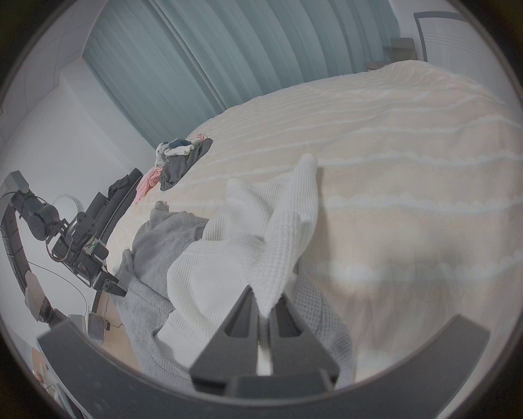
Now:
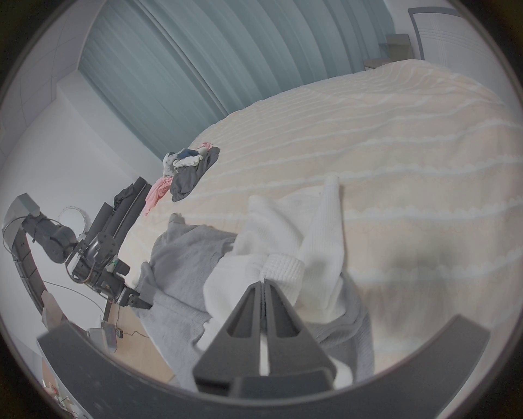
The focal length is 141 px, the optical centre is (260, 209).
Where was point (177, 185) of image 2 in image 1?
[166, 174]
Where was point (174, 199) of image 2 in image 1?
[162, 188]
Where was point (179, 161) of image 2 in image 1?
[170, 150]
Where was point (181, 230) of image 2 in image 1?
[162, 216]
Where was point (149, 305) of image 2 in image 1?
[124, 292]
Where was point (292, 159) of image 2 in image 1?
[280, 147]
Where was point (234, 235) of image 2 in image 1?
[208, 220]
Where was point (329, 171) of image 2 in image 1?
[317, 157]
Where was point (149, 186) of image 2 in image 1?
[142, 176]
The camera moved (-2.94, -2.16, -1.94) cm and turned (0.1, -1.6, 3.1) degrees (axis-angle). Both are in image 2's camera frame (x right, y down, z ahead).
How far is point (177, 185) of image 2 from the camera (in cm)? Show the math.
Match in image 1: (166, 174)
Lens distortion: too large to triangulate
Depth ≈ 50.0 cm
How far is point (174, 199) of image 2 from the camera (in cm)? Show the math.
Match in image 1: (162, 188)
Lens distortion: too large to triangulate
Depth ≈ 51.7 cm
